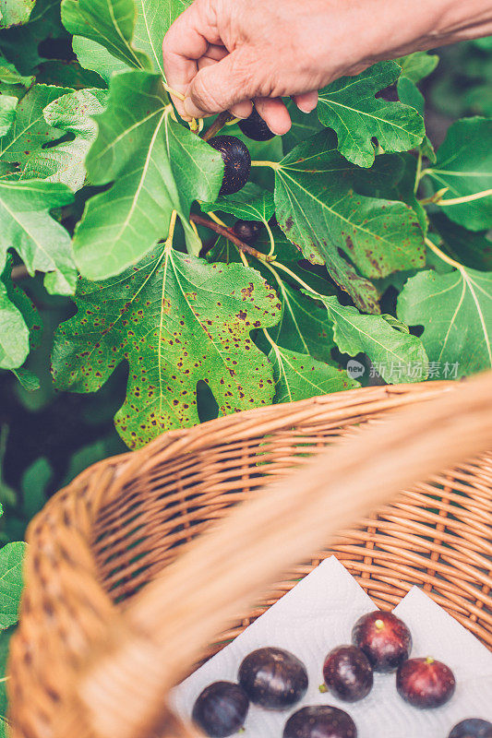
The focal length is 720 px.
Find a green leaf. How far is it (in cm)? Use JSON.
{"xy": [169, 340], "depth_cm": 51.9}
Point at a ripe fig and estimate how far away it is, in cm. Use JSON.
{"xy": [273, 678], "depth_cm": 45.0}
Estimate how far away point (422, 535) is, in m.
0.505
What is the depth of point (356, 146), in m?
0.511
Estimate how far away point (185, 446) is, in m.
0.429
